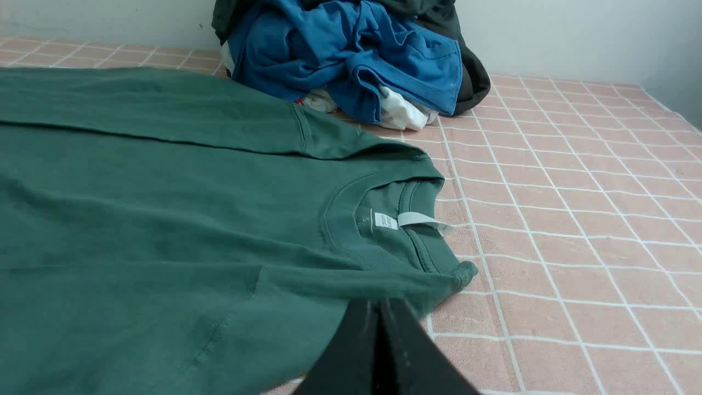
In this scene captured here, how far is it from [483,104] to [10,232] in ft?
1.731

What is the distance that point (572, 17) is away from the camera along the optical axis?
27.91 inches

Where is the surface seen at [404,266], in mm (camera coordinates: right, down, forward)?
(31, 43, 358)

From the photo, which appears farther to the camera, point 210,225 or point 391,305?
point 210,225

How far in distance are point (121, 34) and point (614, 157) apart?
67.3 centimetres

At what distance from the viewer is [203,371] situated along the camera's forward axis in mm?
273

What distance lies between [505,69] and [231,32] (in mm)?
410

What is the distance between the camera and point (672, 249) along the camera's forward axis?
41.2cm

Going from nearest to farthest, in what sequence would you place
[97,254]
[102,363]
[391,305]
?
[391,305], [102,363], [97,254]

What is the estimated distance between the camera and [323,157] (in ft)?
1.537

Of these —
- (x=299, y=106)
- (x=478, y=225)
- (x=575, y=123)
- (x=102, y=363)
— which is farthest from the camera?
(x=575, y=123)

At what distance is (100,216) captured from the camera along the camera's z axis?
1.202ft

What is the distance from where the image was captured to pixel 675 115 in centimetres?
66.3

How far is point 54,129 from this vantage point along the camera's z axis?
467 mm

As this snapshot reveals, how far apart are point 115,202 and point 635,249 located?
0.412 meters

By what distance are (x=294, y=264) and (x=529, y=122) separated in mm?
393

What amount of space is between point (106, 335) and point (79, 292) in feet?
0.143

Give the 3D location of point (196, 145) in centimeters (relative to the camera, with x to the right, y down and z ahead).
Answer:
(-15.6, -5.8, 46.9)

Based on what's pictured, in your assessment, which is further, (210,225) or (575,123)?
(575,123)

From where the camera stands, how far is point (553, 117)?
630 mm

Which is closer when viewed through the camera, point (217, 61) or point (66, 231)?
point (66, 231)

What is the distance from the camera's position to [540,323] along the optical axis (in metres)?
0.329

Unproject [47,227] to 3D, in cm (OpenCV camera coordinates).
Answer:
(-22.6, 1.5, 36.1)
